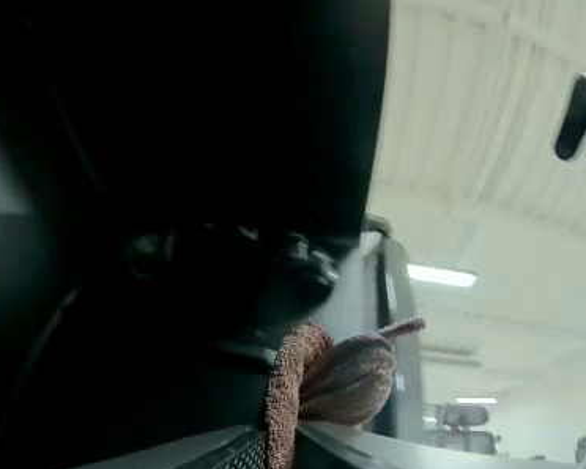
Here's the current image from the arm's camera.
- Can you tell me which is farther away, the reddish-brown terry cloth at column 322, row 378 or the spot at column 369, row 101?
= spot at column 369, row 101
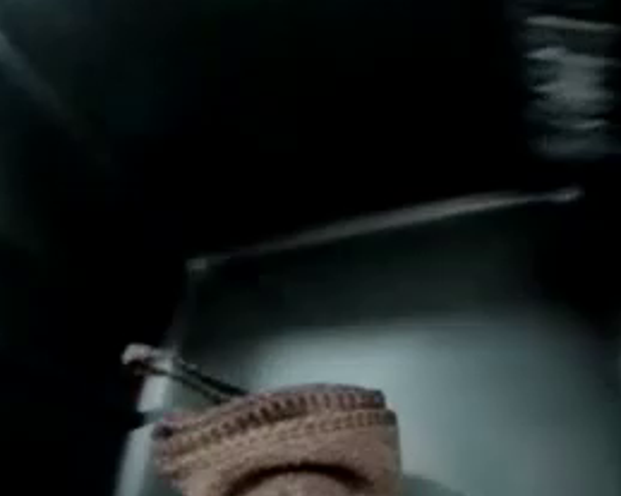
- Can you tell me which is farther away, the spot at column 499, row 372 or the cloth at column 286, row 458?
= spot at column 499, row 372
